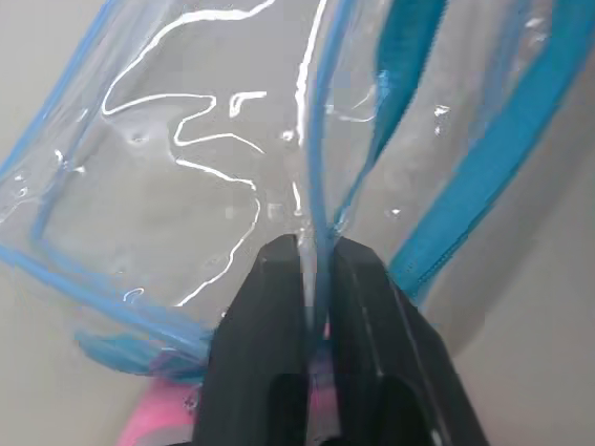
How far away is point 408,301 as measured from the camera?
0.232ft

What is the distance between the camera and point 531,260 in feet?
0.357

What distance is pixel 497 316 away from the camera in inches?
4.20

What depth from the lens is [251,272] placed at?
0.246ft

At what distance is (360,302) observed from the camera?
0.223ft

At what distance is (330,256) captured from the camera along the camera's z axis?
0.274ft

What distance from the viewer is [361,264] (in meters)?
0.076

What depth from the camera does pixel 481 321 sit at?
4.21 inches

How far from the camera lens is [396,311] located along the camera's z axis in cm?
6.7
